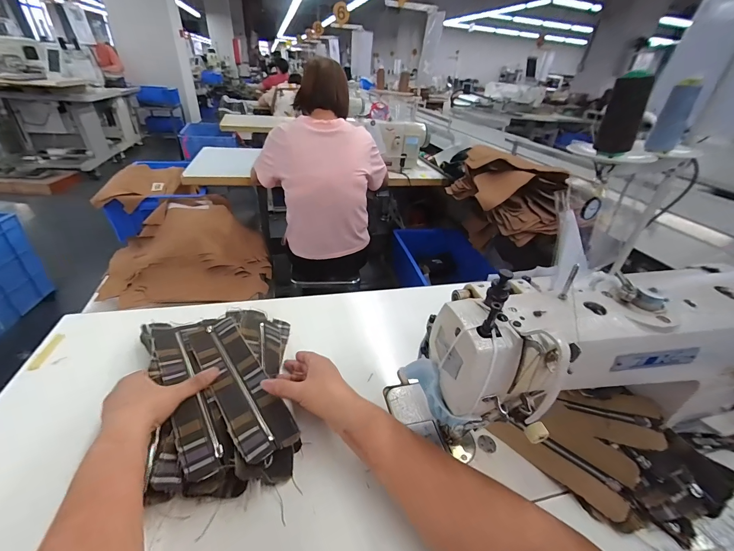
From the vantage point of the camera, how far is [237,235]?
1177 millimetres

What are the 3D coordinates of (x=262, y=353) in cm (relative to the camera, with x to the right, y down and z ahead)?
(-16.3, 12.1, 48.4)

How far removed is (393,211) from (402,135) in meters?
0.44

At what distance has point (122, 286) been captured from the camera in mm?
1030

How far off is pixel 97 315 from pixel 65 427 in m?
0.23

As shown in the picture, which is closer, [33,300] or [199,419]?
[199,419]

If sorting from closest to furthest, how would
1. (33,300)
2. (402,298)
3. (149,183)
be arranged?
(402,298) → (149,183) → (33,300)

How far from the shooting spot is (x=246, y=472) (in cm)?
33.3

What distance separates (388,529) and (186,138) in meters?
2.44

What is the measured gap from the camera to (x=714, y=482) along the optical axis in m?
0.34

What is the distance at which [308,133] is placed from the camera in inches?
39.08

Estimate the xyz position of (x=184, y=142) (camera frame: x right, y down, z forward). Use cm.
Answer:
(-120.1, -87.3, 205.5)

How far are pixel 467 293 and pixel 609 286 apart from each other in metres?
0.16

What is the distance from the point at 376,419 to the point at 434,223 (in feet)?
4.51

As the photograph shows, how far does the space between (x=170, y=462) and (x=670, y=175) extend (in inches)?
36.91

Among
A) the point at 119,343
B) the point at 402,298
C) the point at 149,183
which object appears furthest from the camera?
the point at 149,183

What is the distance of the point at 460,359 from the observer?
29.0 centimetres

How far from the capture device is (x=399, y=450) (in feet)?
1.06

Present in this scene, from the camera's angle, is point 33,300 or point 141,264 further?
point 33,300

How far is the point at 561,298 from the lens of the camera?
0.32 meters

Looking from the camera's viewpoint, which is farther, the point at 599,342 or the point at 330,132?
the point at 330,132

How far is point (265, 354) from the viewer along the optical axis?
48.9cm

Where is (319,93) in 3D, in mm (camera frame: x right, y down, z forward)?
(-166, -631, 1083)
